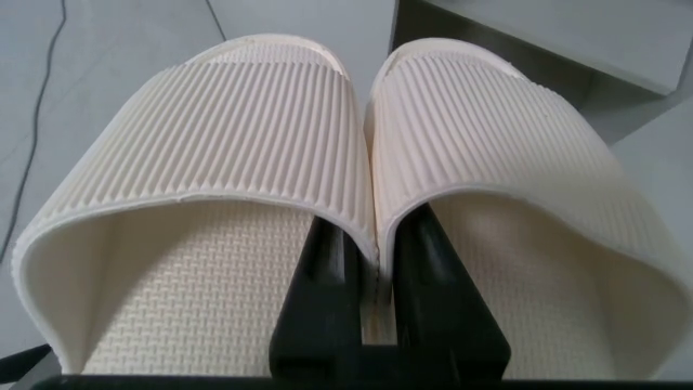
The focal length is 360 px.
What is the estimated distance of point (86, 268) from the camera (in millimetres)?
114

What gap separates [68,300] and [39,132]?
0.95 metres

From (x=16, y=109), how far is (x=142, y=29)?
34.3 centimetres

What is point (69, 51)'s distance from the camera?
0.86m

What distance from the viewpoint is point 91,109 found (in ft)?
2.69

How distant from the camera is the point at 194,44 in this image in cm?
85.8

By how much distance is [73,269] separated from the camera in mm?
109

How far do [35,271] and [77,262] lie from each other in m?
0.01

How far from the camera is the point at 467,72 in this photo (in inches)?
5.37

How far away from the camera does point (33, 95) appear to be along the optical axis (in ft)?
2.73

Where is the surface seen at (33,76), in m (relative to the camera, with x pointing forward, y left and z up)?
(0.848, 0.752, 0.285)

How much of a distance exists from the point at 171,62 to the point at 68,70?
0.824 feet

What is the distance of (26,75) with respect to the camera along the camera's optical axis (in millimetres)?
849

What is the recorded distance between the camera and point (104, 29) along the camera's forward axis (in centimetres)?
87.8

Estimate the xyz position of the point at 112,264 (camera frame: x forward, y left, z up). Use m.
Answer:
(0.119, 0.078, -0.024)

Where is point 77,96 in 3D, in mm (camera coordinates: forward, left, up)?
(829, 631, 230)
